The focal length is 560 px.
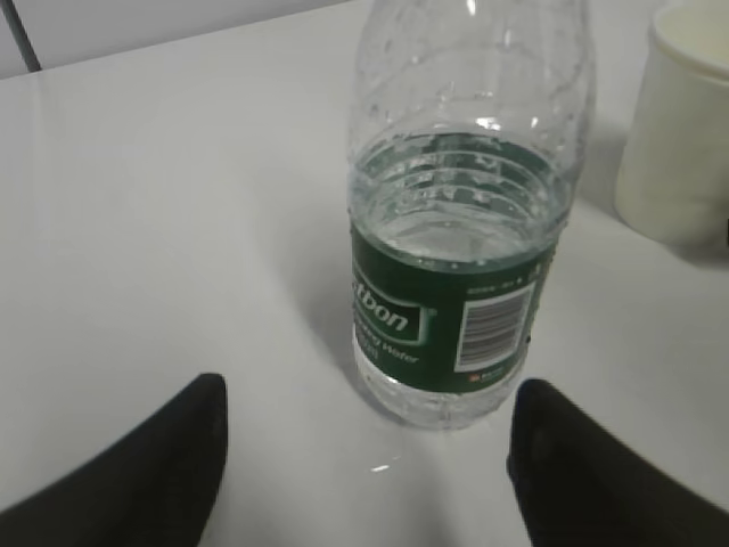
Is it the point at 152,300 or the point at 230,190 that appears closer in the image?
the point at 152,300

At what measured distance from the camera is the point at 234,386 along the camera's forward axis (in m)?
0.20

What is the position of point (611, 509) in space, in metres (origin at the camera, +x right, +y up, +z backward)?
(0.040, -0.042, -0.092)

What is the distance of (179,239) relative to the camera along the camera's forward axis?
0.26m

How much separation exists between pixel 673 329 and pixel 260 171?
204 mm

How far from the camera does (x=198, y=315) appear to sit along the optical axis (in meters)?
0.23

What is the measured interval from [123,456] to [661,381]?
0.18m

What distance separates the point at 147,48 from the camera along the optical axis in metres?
0.41

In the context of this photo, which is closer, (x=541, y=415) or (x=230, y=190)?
(x=541, y=415)

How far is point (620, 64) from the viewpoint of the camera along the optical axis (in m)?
0.37

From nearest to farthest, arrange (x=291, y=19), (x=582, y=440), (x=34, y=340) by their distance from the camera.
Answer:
1. (x=582, y=440)
2. (x=34, y=340)
3. (x=291, y=19)

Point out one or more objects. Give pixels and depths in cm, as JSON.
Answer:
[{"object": "cup", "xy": [684, 125], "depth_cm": 21.3}, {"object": "bottle", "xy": [456, 228], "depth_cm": 12.4}]

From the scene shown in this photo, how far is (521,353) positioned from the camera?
0.547 ft

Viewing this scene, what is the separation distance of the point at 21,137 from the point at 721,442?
1.213 ft

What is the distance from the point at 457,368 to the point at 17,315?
18.1cm

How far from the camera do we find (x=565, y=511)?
9.6cm

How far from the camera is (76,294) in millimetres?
236

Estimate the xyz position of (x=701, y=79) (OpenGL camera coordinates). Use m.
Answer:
(0.118, 0.062, -0.198)
